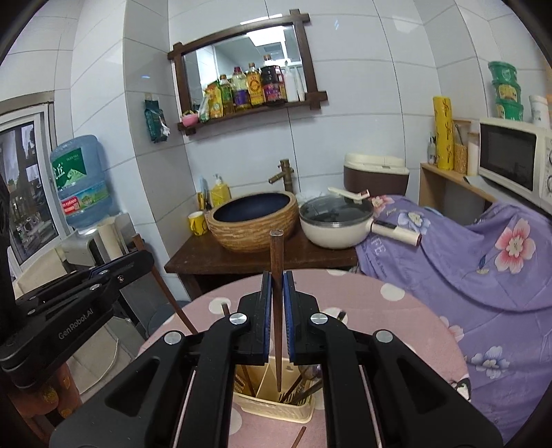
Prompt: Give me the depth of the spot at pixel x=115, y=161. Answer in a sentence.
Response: From the viewpoint of this photo, the spot at pixel x=115, y=161 is 0.715 meters away.

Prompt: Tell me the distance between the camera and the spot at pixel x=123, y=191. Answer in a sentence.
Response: The distance from the camera to the spot at pixel x=123, y=191 is 0.772 meters.

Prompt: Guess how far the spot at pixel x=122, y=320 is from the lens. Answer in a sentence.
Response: The spot at pixel x=122, y=320 appears at a camera distance of 0.734 meters.

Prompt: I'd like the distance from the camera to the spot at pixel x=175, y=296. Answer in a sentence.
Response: Along the camera's viewing axis, the spot at pixel x=175, y=296 is 1.002 meters out.

